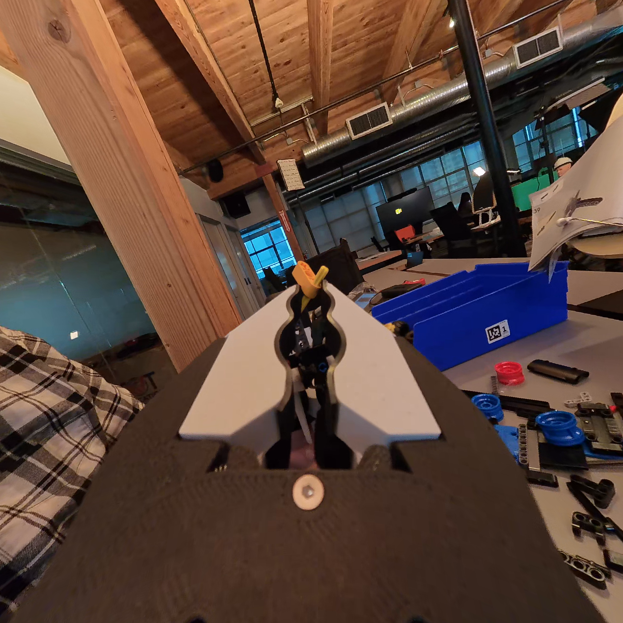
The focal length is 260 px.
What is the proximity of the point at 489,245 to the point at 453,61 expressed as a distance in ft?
13.551

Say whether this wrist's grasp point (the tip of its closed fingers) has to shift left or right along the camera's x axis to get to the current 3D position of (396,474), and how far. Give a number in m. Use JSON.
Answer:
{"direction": "right", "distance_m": 0.016}

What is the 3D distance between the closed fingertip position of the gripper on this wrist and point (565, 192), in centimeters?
39.7

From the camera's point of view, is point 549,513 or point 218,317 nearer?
point 549,513

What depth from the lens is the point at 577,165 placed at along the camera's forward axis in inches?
12.94

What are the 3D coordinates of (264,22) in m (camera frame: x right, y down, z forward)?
(-0.488, -2.982, 2.700)

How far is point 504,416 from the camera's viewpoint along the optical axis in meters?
0.313

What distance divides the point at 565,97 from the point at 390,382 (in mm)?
2536

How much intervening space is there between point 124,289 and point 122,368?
2.339 ft

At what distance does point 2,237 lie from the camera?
159.1 centimetres

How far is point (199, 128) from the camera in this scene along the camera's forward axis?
3.816m

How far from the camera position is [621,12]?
3.919 meters

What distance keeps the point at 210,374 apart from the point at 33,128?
3100 mm

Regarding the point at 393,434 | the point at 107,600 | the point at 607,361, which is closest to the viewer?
the point at 107,600

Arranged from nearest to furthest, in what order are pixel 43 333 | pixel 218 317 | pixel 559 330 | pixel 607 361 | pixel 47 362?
pixel 47 362 < pixel 607 361 < pixel 559 330 < pixel 218 317 < pixel 43 333

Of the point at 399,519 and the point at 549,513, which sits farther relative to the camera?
the point at 549,513

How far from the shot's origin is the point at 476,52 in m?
0.844

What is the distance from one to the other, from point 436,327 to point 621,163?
0.848 feet

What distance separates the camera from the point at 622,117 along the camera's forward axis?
0.269 metres

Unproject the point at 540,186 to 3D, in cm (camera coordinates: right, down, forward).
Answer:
(208.2, -113.6, 238.0)

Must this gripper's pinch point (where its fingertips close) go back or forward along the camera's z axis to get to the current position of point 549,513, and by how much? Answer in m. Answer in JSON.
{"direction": "forward", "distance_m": 0.057}

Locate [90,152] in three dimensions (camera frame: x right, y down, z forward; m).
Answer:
(-0.528, -0.381, 0.625)

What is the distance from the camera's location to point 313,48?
3.070 m

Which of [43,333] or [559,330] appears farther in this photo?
[43,333]

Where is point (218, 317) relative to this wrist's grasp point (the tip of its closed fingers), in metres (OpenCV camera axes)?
(-0.255, 0.030, 0.563)

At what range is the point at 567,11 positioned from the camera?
425.6 centimetres

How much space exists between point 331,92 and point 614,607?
18.078 ft
